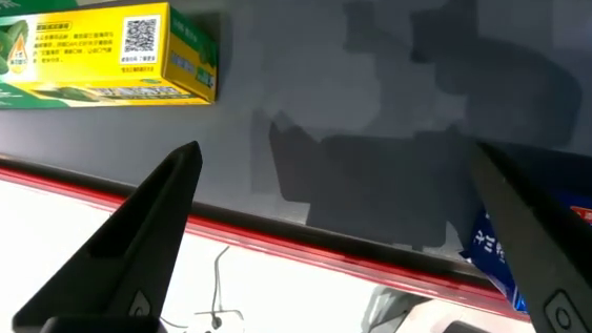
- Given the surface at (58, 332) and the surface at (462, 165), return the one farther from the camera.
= surface at (462, 165)
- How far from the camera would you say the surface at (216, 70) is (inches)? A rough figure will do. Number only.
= 7
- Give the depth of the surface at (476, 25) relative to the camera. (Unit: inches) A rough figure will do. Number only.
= 6
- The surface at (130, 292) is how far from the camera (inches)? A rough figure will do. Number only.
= 3
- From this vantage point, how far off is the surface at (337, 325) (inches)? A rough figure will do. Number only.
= 42
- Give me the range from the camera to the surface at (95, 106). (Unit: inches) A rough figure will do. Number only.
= 8
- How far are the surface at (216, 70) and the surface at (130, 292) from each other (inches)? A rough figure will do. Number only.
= 5
